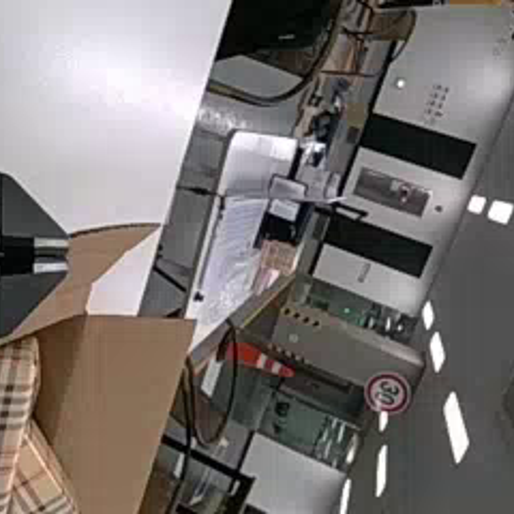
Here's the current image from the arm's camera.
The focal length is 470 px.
<question>Tell me the width of the round sign at (386, 390) in the real world.</question>
<answer>approx. 1.5 feet</answer>
